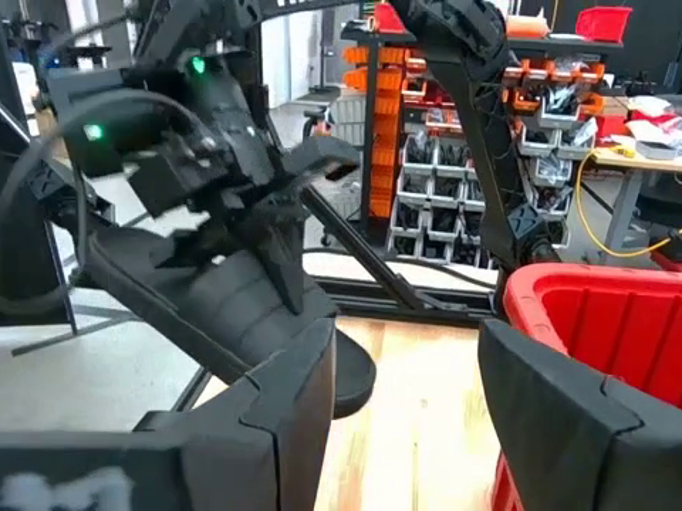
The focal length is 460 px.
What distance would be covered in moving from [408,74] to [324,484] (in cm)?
207.6

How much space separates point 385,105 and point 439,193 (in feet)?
1.758

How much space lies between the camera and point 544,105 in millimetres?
1875

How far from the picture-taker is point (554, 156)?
1954mm

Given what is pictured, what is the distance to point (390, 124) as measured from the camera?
232.2 cm

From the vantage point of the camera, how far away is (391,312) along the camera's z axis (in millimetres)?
618

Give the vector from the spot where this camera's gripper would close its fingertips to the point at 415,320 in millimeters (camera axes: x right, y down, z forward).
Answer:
(86, 68, 510)

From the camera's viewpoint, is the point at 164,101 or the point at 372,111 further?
the point at 372,111

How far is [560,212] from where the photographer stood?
6.769 feet

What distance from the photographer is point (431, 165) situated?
2093 millimetres

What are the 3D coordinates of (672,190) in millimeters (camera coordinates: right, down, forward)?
(1659, -324, 2211)

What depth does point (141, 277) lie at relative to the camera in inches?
13.60

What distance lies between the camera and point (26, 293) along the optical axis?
74.60 inches

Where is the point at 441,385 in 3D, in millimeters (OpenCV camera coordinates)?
(113, 146, 513)

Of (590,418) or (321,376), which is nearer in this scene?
(590,418)

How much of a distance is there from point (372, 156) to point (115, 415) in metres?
1.694

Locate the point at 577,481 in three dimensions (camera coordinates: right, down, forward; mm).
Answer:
(34, 33, 64)

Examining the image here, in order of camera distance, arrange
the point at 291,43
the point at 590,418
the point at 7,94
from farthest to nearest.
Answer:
the point at 291,43 > the point at 7,94 > the point at 590,418

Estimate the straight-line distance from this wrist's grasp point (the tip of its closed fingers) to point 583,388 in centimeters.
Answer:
4.6

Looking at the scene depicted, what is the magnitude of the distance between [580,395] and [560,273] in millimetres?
274

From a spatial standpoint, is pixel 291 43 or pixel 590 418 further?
pixel 291 43

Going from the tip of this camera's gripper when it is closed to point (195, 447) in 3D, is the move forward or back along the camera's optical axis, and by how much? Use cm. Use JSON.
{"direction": "back", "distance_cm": 7.1}

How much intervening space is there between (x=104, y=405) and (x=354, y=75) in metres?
1.893

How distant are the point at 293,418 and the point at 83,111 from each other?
1.090 ft

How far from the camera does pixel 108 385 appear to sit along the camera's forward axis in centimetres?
170.7

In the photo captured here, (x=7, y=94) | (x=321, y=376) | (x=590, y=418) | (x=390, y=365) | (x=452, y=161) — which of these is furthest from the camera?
(x=452, y=161)

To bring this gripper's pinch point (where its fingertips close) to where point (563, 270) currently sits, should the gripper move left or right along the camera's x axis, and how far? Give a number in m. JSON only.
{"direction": "right", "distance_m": 0.141}
